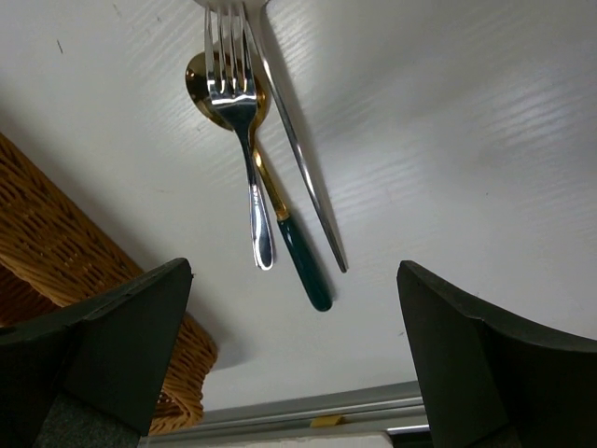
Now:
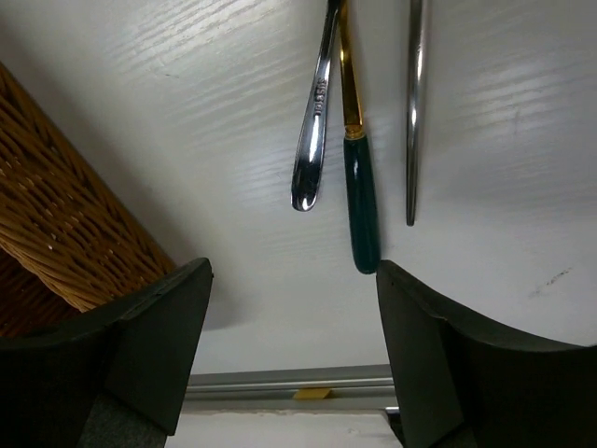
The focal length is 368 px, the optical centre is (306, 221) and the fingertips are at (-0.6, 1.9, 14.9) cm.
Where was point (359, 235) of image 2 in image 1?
[309, 283]
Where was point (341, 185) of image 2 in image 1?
[285, 250]
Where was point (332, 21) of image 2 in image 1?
[247, 149]
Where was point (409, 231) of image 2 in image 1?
[345, 276]
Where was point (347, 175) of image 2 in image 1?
[286, 243]
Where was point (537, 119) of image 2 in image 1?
[401, 191]
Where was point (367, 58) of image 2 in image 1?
[277, 168]
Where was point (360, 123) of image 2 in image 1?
[284, 208]
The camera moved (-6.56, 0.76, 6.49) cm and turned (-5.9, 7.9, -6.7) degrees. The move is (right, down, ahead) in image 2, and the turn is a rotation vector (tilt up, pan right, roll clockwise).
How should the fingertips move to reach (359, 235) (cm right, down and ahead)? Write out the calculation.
Match in image 1: (309, 283)
Lens distortion: small
Corrected for the turn = (309, 283) rotated by (5.9, -7.9, 6.7) degrees = (253, 242)
Parallax in x = 253 − 359 = -106 px
Pixels from centre = 253 − 306 = -53 px
Depth = (focal length × move right − pixels from centre × move ahead) / parallax = (368 × (-6.56) − (-53) × 6.49) / (-106) = (-2414.08 − (-343.97)) / (-106) = -2070.11 / (-106) = 19.5 cm
Right of the camera = (x − centre x) × depth / focal length = (359 − 306) × 19.5 / 368 = 2.8 cm
Down from the camera = (y − centre y) × depth / focal length = (235 − 221) × 19.5 / 368 = 0.7 cm
From the fingertips = (right, down, depth) − fingertips = (2.8, 0.7, 19.5) − (-0.6, 1.9, 14.9) = (3.4, -1.2, 4.6) cm
Between the fingers? no
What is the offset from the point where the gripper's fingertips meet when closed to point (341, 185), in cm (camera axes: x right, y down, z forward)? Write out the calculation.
Match in image 1: (285, 250)
Lens distortion: small
Corrected for the turn = (285, 250) rotated by (5.9, -7.9, 6.7) degrees = (232, 207)
Parallax in x = 232 − 341 = -109 px
Pixels from centre = 232 − 306 = -74 px
Depth = (focal length × move right − pixels from centre × move ahead) / parallax = (368 × (-6.56) − (-74) × 6.49) / (-109) = (-2414.08 − (-480.26)) / (-109) = -1933.82 / (-109) = 17.7 cm
Right of the camera = (x − centre x) × depth / focal length = (341 − 306) × 17.7 / 368 = 1.7 cm
Down from the camera = (y − centre y) × depth / focal length = (185 − 221) × 17.7 / 368 = -1.7 cm
From the fingertips = (right, down, depth) − fingertips = (1.7, -1.7, 17.7) − (-0.6, 1.9, 14.9) = (2.3, -3.6, 2.8) cm
Between the fingers? no
